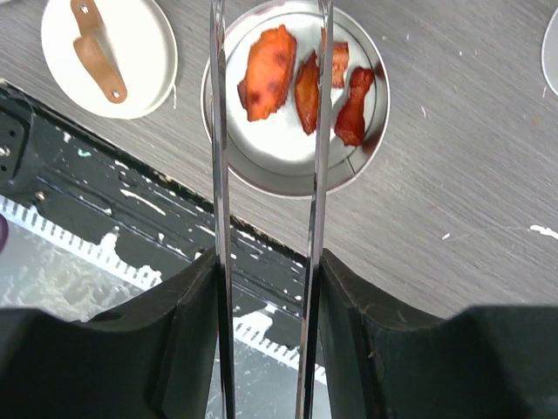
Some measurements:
From this vantage point, how far off is pixel [18, 291]? Answer in cm. Digits only.
40.4
How far is pixel [42, 331] from where the picture was taken? Answer in cm. Digits only.
3.7
At what distance from the camera does pixel [535, 292] appear? Answer in cm. Digits only.
35.0
